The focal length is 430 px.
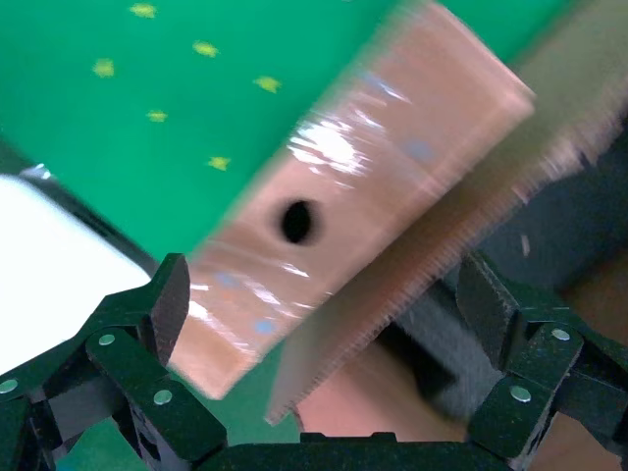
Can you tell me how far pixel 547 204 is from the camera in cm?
44.5

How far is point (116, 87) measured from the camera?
0.38 m

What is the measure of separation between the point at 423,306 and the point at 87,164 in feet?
1.14

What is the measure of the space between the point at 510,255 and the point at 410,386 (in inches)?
6.83

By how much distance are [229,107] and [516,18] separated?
23.7 cm

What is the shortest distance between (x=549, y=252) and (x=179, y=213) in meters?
0.39

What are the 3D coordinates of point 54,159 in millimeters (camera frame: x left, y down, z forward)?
(255, -75, 408)

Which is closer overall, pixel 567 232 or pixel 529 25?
pixel 529 25

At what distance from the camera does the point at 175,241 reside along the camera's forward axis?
427mm

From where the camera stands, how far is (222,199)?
0.41 meters

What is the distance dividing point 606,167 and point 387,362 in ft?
0.95

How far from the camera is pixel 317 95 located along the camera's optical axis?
362mm

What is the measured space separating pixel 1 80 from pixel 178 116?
0.569 ft

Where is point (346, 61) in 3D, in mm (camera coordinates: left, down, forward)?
(-26, -141, 349)

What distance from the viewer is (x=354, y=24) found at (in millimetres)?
339

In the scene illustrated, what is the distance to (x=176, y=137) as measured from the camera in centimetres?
38.7

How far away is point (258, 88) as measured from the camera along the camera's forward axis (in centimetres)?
36.5

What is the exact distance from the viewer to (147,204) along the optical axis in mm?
415

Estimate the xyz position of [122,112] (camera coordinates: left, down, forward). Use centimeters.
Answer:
(17.6, -11.3, 38.4)
